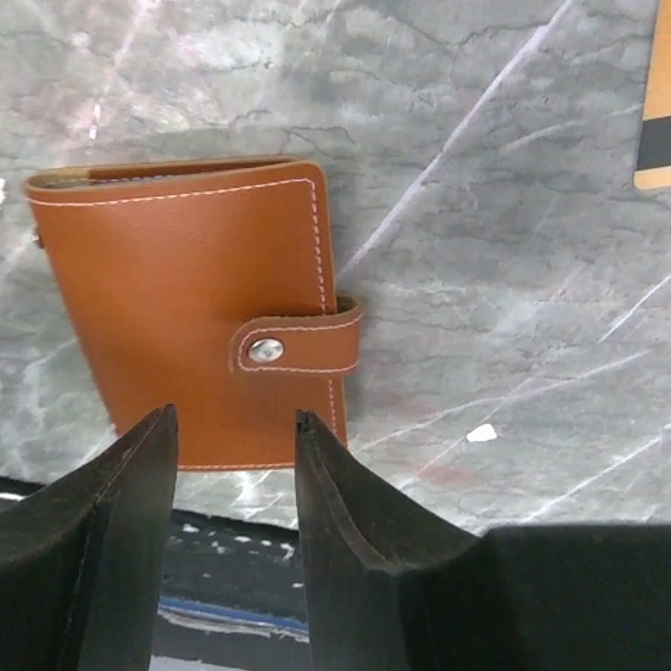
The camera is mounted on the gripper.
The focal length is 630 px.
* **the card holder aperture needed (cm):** 8.3
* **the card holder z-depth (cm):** 15.8
